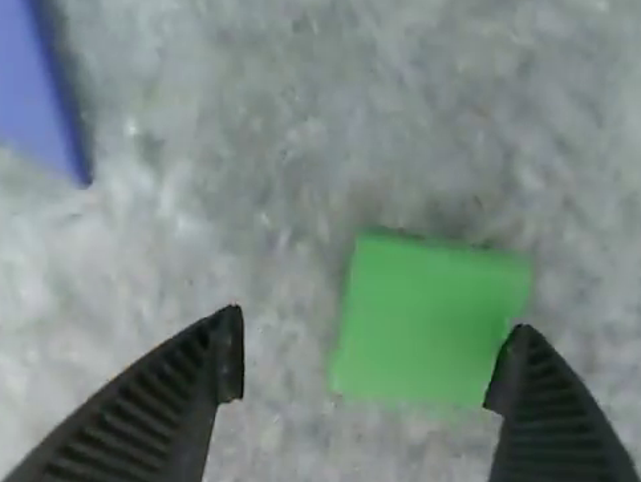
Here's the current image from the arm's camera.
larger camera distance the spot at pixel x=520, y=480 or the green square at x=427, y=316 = The green square at x=427, y=316
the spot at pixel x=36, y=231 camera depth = 13.0 centimetres
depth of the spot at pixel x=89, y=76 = 11.9 centimetres
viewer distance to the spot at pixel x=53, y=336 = 13.9 centimetres
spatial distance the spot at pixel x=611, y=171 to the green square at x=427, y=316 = 4.8 centimetres
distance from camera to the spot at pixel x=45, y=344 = 14.0 centimetres
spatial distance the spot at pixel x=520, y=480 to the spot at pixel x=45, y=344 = 10.8 centimetres
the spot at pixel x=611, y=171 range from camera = 12.9 centimetres
